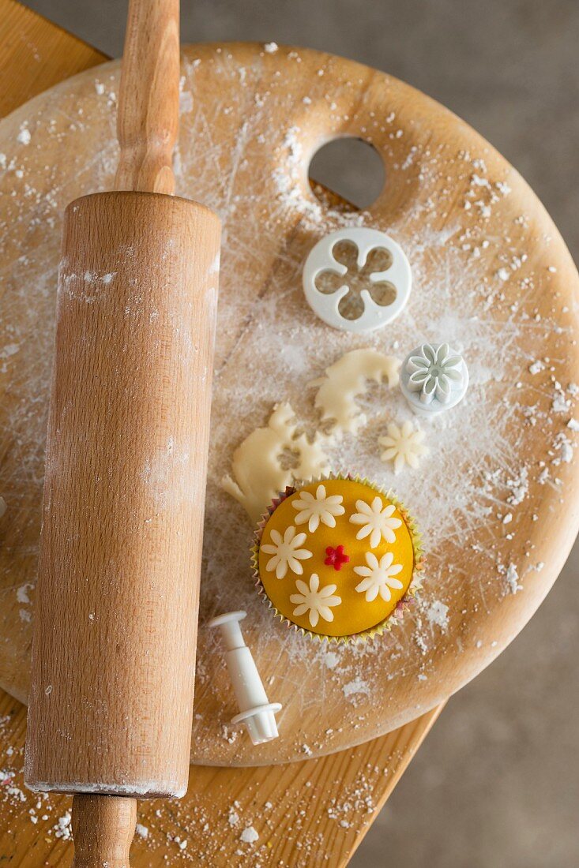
Find the true width of the cut-out fondant piece located at column 268, row 462. Give it in centimeters. Tell me briefly. 2.9 cm
narrower than 10 cm, the yellow cupcake? yes
Give your best guess for how wide the white fondant daisy located at column 286, row 552 is. Give it in centimeters. Answer in a sentence. My estimate is 2.2 cm.
distance camera the white fondant daisy located at column 286, row 552
Give it in centimeters. Tell me briefly. Somewhere near 50.3 cm.
The cut-out fondant piece located at column 268, row 462 — depth? Give it in centimeters. Tell me briefly. Estimated at 55.0 cm.
